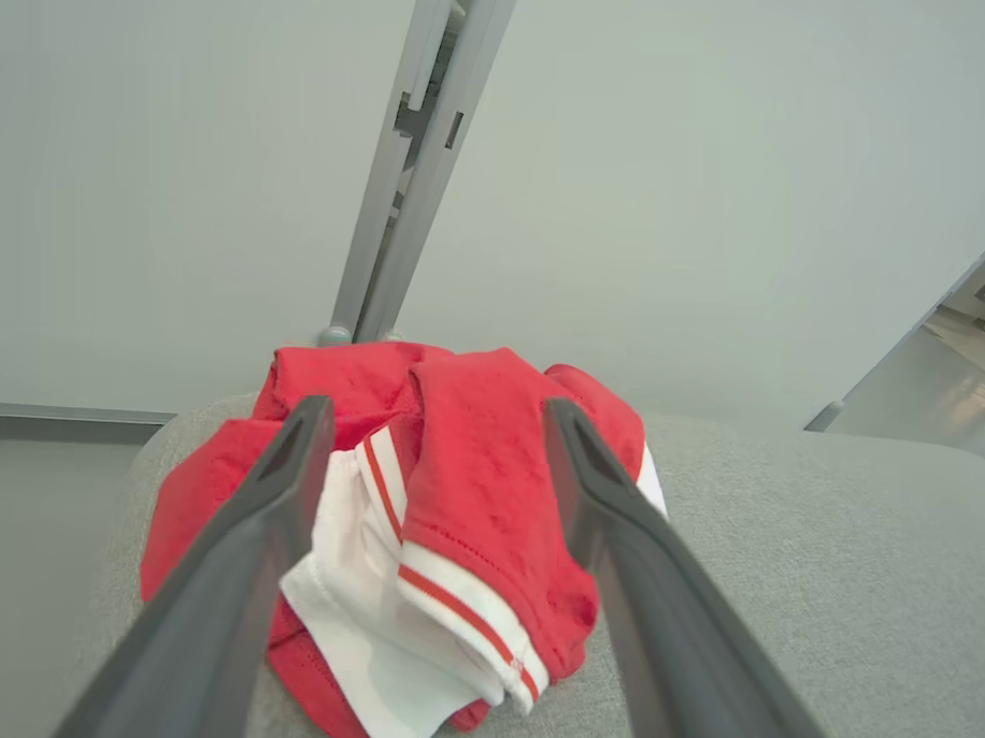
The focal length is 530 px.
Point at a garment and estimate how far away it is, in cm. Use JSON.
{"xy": [441, 580], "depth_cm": 14.7}
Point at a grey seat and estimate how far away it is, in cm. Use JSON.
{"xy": [909, 577], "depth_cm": 36.6}
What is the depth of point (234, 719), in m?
0.065
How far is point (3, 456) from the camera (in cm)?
61.5
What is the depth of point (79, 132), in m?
0.444
